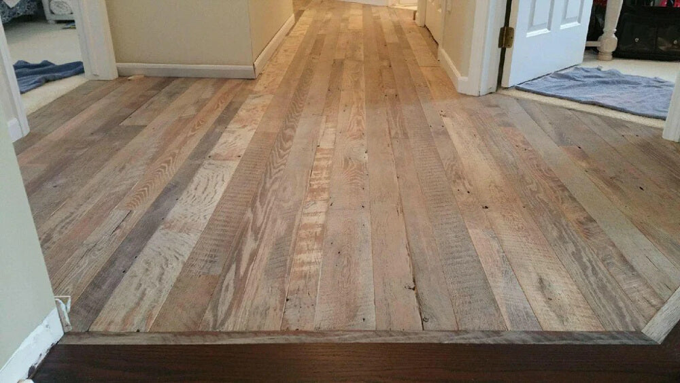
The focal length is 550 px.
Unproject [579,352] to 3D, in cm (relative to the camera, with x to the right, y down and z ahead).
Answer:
(45, 30, 104)

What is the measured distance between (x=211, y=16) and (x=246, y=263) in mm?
2002

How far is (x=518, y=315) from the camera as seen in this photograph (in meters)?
1.15

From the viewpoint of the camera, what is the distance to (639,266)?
1310 mm

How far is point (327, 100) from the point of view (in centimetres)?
261

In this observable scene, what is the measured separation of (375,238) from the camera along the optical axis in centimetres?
144

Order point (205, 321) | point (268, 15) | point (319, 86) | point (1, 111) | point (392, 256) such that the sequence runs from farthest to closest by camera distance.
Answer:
point (268, 15)
point (319, 86)
point (392, 256)
point (205, 321)
point (1, 111)

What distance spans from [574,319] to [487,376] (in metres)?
0.27

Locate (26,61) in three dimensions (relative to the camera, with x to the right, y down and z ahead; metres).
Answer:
(-1.92, -0.80, 3.40)

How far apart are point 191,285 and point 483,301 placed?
648 mm

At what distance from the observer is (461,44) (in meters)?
2.78

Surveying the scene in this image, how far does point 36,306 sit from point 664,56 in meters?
3.52

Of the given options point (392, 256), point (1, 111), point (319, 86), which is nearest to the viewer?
point (1, 111)

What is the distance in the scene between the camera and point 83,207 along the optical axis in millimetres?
1608

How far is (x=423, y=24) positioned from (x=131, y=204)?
11.7ft

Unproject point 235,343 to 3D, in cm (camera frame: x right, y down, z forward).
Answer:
(-20, 29, 107)

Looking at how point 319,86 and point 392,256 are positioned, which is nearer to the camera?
point 392,256

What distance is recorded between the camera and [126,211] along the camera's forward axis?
158 cm

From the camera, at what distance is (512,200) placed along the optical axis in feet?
5.38

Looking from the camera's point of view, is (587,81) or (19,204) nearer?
(19,204)

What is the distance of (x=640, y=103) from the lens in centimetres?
243

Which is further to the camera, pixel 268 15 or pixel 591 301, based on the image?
pixel 268 15

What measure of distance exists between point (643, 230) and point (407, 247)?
0.63 meters
